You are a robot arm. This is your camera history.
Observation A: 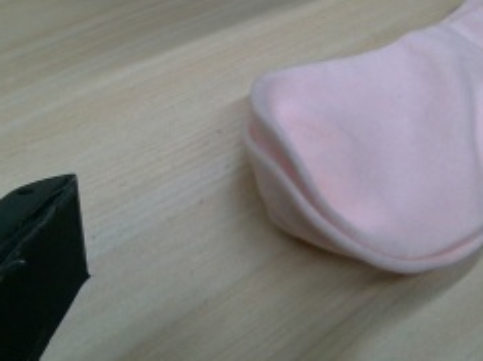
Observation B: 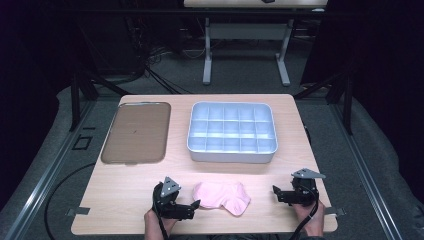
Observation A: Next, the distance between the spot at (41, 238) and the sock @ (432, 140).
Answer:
0.13 m
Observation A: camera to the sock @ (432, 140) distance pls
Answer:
0.16 m
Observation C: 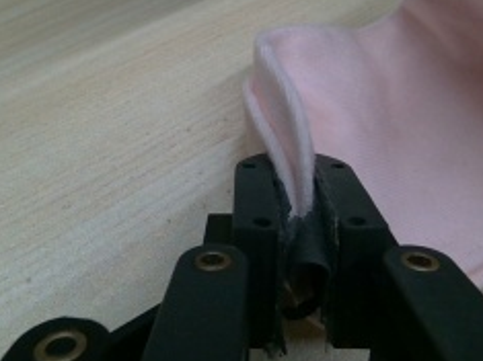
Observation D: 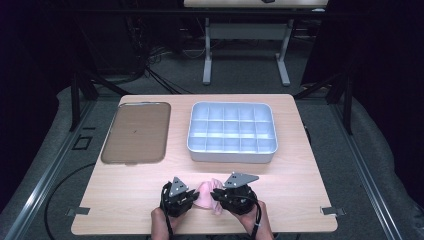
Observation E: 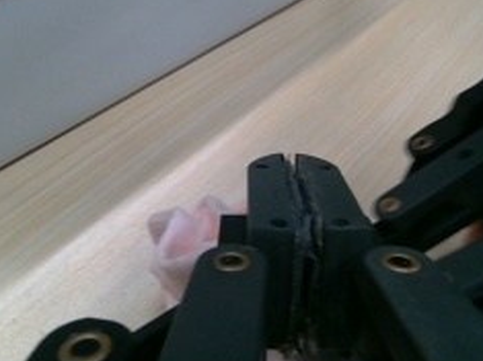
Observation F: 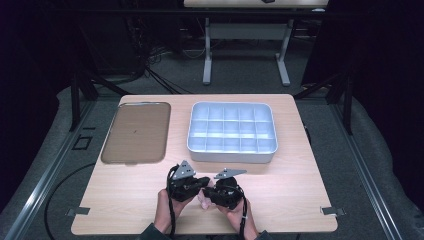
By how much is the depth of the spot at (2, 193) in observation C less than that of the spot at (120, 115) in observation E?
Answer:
0.09 m
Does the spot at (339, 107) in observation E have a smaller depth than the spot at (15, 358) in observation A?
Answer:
no
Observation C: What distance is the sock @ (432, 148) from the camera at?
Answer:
0.12 m
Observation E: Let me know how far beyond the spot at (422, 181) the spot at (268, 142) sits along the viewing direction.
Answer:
0.09 m
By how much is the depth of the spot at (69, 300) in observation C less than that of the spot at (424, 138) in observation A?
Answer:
0.06 m
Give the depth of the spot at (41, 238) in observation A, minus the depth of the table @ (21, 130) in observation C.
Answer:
-0.05 m
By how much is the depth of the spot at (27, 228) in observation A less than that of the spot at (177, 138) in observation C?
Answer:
0.05 m
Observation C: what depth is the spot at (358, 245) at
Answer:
0.07 m
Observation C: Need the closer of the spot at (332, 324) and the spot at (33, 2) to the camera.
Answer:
the spot at (332, 324)
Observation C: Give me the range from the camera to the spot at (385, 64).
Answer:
0.13 m
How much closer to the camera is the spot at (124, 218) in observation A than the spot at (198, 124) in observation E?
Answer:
0.07 m
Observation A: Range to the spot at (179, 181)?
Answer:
0.15 m
